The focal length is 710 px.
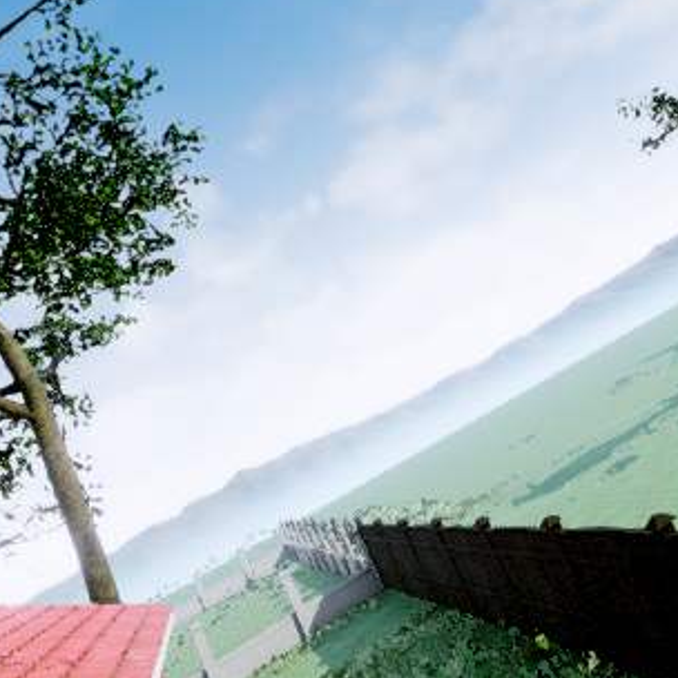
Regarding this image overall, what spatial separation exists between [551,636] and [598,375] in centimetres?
5354

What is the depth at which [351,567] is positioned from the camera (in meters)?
33.2

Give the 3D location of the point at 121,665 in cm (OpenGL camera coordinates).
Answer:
(-280, -436, -1155)

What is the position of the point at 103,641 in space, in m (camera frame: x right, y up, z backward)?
(-3.59, -4.73, -13.59)

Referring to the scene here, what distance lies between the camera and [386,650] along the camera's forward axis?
20.2 meters

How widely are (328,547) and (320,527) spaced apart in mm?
1020

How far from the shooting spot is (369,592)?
2791 cm

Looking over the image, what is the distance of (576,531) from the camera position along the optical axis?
11.2 meters

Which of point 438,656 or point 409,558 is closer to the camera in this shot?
point 438,656

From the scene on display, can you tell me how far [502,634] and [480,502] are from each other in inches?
718

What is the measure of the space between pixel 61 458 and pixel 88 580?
15.5ft

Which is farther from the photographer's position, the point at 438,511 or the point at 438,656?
the point at 438,511

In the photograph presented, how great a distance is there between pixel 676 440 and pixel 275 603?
2265 cm

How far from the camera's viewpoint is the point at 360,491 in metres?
84.1

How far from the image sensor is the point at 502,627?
1685cm

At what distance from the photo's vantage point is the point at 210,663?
26.6m

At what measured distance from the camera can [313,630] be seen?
89.4 ft

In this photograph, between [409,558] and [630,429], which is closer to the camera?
[409,558]

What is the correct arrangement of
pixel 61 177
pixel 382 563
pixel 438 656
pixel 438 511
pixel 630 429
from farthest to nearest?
pixel 438 511, pixel 61 177, pixel 630 429, pixel 382 563, pixel 438 656

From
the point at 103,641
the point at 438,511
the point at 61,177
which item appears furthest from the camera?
the point at 438,511

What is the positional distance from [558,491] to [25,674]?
20.2 meters

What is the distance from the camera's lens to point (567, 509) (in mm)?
23460

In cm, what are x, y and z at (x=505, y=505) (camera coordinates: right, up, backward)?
(717, -673, -3047)
